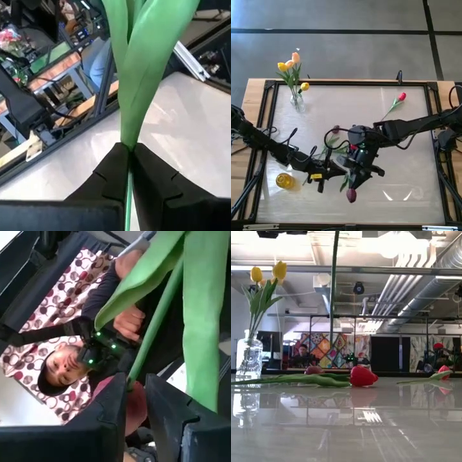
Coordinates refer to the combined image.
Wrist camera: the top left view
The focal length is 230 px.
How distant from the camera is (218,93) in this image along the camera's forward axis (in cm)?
43.3

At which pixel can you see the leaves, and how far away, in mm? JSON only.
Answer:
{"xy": [147, 62], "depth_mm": 92}

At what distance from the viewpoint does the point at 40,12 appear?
0.162 metres

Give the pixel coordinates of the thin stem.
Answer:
[129, 198]

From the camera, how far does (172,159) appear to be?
365mm

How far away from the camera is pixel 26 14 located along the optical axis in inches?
5.96

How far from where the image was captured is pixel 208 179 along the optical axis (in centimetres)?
30.7

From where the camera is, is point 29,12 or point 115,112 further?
point 115,112

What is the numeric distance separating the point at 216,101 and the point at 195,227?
409 mm

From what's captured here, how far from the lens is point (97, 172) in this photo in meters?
0.074

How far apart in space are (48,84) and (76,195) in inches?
62.54

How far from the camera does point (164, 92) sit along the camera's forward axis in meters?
0.536

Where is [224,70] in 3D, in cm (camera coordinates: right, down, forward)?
(28.0, -11.6, 60.8)

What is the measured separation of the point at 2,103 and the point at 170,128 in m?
1.428

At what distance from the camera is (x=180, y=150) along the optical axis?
372 mm

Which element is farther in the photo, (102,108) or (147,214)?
(102,108)

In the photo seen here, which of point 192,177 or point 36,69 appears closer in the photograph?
point 192,177

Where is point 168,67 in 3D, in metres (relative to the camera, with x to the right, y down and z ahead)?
(0.130, -0.118, 0.576)

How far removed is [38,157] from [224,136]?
0.433 meters
